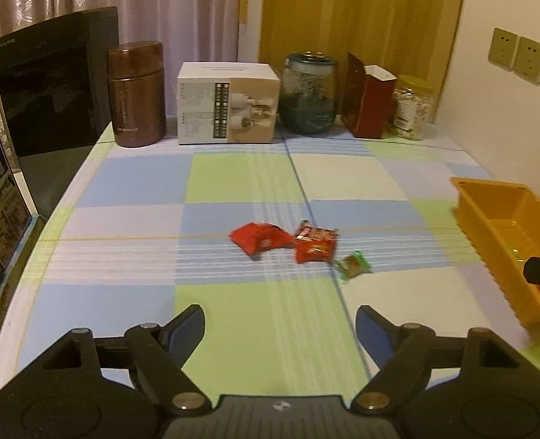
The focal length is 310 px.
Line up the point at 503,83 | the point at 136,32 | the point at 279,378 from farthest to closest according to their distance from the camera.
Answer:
the point at 136,32
the point at 503,83
the point at 279,378

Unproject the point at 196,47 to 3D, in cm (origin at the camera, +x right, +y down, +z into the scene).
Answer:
(-34.7, -80.5, 129.2)

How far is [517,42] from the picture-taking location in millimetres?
441

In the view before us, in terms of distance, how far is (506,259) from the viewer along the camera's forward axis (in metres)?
0.31

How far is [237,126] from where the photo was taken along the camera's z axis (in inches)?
22.58

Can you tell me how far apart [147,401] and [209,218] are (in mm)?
370

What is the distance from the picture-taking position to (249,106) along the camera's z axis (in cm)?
55.3

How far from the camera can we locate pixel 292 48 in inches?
25.07

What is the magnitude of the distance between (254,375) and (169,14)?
1508mm

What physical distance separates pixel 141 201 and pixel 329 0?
57.4cm

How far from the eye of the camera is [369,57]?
667 millimetres

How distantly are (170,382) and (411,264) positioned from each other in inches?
14.59

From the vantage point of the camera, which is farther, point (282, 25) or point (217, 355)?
point (282, 25)

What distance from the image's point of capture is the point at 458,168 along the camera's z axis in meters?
0.61

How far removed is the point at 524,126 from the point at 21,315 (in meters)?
0.90

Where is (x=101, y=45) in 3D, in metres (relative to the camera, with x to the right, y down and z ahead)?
(-0.458, -0.474, 0.671)

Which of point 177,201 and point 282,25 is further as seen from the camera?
point 282,25

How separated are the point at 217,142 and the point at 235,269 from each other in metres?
0.31

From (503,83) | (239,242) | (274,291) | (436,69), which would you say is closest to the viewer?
(274,291)

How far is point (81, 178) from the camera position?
477 mm

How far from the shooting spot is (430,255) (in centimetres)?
38.9

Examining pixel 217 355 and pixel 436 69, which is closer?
pixel 217 355

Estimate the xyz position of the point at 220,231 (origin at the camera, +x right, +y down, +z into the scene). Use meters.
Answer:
(-0.063, 0.016, 0.401)
